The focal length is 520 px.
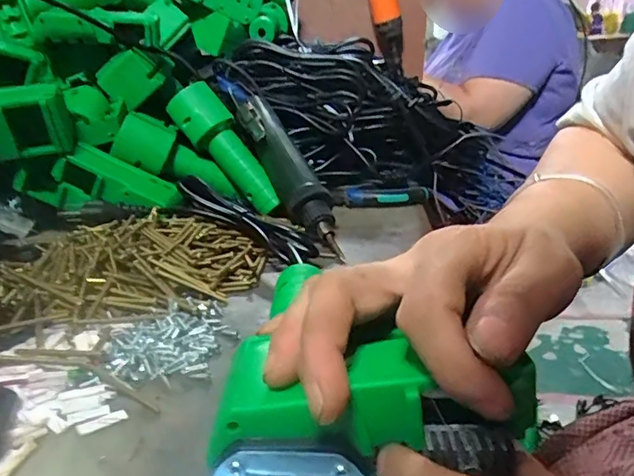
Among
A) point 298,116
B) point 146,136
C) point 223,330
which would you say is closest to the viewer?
point 223,330

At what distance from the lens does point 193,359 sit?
298 mm

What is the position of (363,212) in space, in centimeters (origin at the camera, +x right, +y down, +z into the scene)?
(5.0, -2.7, 55.8)

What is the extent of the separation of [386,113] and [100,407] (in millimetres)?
474

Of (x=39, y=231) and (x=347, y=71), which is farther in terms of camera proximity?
(x=347, y=71)

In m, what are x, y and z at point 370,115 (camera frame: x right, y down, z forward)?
(0.063, -0.145, 0.613)

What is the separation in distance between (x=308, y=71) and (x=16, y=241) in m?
0.375

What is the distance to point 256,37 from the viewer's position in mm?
652

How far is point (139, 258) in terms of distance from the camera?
0.373 metres

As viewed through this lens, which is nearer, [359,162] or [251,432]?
[251,432]

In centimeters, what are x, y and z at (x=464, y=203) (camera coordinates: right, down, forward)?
(19.1, -4.5, 67.4)

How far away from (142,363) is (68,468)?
0.235ft

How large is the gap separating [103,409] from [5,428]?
4.3 centimetres

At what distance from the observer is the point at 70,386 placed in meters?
0.270

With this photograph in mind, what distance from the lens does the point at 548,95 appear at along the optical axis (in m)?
1.206

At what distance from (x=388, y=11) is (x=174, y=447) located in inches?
27.35

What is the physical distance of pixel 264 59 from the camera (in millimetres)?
641

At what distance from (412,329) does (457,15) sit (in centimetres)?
136.5

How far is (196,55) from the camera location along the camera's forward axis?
692 millimetres

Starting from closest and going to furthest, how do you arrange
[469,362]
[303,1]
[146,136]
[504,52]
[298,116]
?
[469,362] < [146,136] < [298,116] < [303,1] < [504,52]

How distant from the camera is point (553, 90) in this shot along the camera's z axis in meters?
1.198

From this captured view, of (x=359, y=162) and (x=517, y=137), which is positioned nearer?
(x=359, y=162)

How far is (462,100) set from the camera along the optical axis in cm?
117.9
